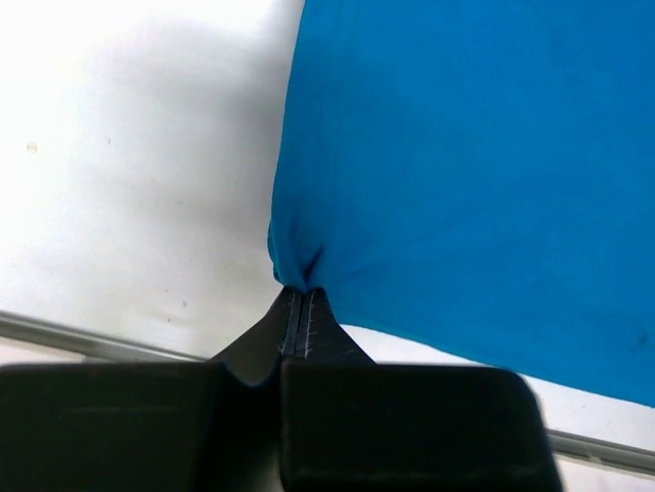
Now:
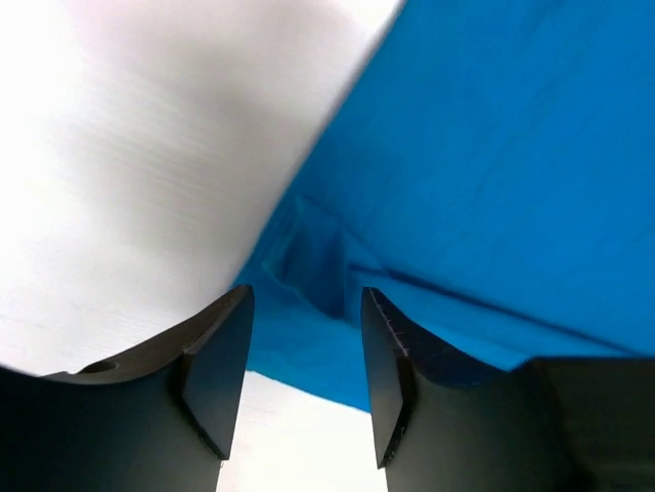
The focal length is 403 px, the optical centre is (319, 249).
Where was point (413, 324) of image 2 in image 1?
on the gripper
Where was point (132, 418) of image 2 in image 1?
on the gripper
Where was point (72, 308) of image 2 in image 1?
out of view
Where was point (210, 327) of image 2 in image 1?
on the gripper
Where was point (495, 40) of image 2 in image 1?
out of view
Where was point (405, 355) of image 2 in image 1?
on the gripper
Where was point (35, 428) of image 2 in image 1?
on the gripper
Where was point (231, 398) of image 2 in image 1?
on the gripper
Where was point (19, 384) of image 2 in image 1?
on the gripper
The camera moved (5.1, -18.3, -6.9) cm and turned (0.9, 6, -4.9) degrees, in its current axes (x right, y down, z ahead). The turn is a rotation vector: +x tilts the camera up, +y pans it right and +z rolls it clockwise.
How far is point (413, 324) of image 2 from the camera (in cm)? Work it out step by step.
Match in image 1: it moves with the camera, so can't triangulate
Estimated depth: about 10.4 cm
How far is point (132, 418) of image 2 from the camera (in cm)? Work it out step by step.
Match in image 1: it moves with the camera, so can't triangulate
Estimated depth: about 5.8 cm
